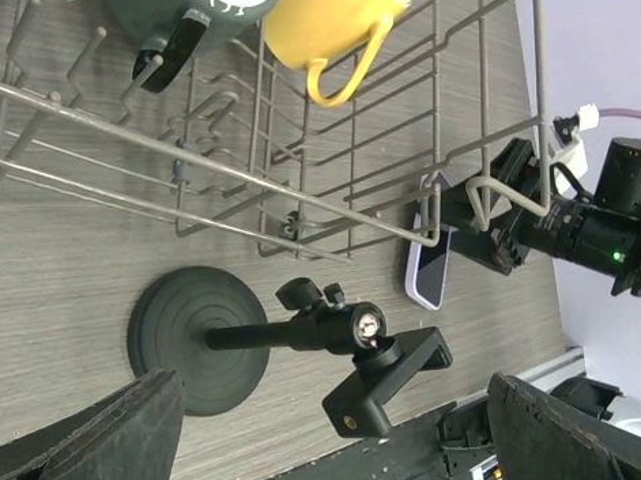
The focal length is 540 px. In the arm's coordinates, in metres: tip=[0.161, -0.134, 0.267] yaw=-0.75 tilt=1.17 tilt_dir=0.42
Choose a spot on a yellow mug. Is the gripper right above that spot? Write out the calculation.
Yellow mug: at (320, 19)
Spot straight below the gripper: (57, 381)
Gap right in the image ≈ 0.129 m
Gap up in the image ≈ 0.258 m
Image right, in the arm's axes = (cos(yaw), sin(yaw)) = (cos(-0.75), sin(-0.75)) = (0.732, -0.682)
Image up, in the arm's axes = (-sin(yaw), cos(yaw)) = (0.682, 0.732)
Move = gap right × image right + gap up × image up = 0.129 × (0.732, -0.682) + 0.258 × (0.682, 0.732) = (0.270, 0.101) m
New position = tip + move = (0.161, -0.134) + (0.270, 0.101) = (0.431, -0.033) m
Length of the move = √(0.270² + 0.101²) = 0.288 m
Lined up (within 0.02 m)? 0.288 ≥ 0.02, so no
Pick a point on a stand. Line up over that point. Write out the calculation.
Stand: at (199, 325)
Spot straight below the gripper: (57, 381)
Gap right in the image ≈ 0.088 m
Gap up in the image ≈ 0.041 m
Image right, in the arm's axes = (cos(yaw), sin(yaw)) = (cos(-0.75), sin(-0.75)) = (0.732, -0.682)
Image up, in the arm's axes = (-sin(yaw), cos(yaw)) = (0.682, 0.732)
Move = gap right × image right + gap up × image up = 0.088 × (0.732, -0.682) + 0.041 × (0.682, 0.732) = (0.092, -0.030) m
New position = tip + move = (0.161, -0.134) + (0.092, -0.030) = (0.253, -0.164) m
Length of the move = √(0.092² + (-0.030)²) = 0.097 m
Lined up before the move (within 0.02 m)? 0.097 ≥ 0.02, so no
